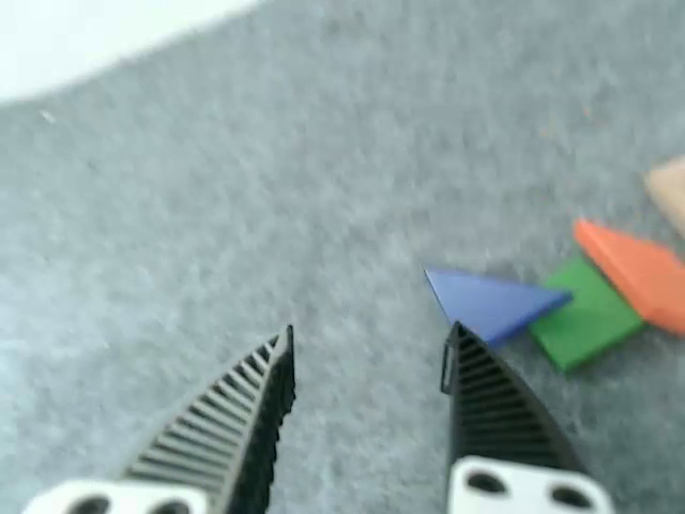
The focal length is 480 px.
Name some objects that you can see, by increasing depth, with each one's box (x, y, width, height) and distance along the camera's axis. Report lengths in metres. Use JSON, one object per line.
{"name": "orange block", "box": [574, 220, 111, 115], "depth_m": 0.190}
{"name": "green square block", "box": [530, 257, 114, 114], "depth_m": 0.194}
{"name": "blue triangle block", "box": [425, 269, 148, 78], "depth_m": 0.205}
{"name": "beige wooden block", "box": [645, 156, 40, 82], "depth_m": 0.217}

